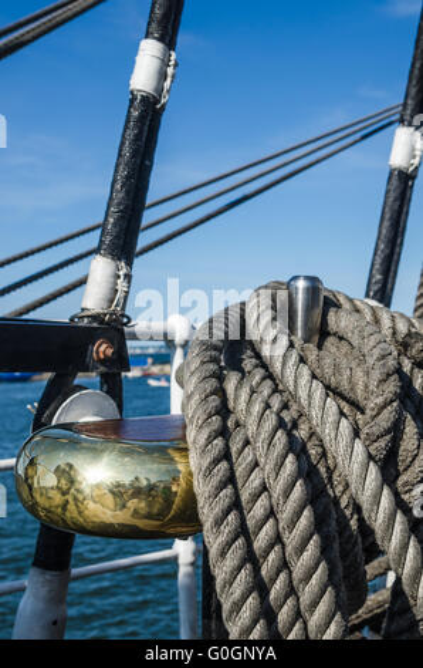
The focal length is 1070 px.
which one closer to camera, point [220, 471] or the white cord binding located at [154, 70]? point [220, 471]
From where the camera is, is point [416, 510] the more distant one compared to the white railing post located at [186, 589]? no
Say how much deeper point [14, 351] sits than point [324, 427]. 0.36 m
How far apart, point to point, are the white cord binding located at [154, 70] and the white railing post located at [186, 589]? 0.95 m
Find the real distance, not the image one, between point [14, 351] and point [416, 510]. 0.62 m
